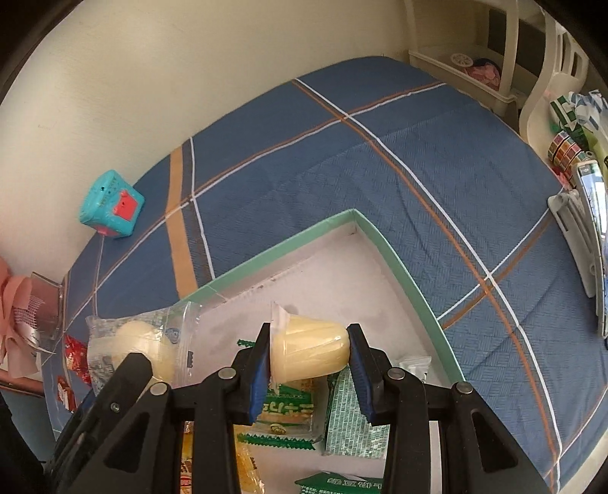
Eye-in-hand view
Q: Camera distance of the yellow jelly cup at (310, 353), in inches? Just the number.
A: 4
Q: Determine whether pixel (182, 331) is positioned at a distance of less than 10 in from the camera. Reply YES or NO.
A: YES
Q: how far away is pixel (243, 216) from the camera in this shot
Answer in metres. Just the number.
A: 0.21
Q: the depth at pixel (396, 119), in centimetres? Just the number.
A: 21
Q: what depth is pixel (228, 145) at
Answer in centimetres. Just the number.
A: 26
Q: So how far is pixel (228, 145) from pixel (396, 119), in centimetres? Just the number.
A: 21
